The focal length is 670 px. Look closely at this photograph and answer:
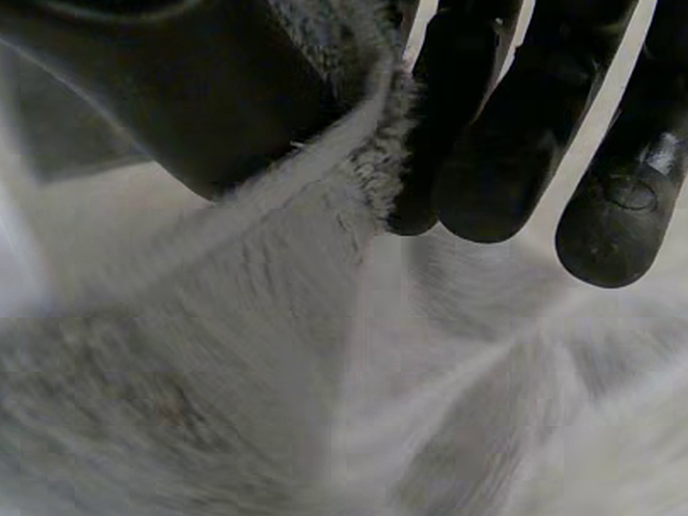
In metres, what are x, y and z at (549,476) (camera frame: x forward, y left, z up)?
(0.510, -0.162, -0.172)

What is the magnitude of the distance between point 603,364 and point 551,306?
0.061 meters

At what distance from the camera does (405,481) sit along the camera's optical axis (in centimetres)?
53.7

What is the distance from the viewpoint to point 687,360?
1.604 ft

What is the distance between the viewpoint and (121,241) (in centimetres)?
69.2

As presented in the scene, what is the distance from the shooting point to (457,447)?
20.91 inches

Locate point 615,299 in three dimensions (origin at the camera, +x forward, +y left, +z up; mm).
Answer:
(514, -215, -33)

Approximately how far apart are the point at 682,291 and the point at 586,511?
0.186 metres

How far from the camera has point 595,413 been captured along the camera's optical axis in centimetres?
50.6

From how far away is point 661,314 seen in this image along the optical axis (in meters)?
0.501

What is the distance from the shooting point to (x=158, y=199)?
684 mm

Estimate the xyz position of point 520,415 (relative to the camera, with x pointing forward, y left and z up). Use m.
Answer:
(0.521, -0.141, -0.125)

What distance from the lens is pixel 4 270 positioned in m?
0.654

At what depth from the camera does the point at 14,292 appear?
64.0 cm
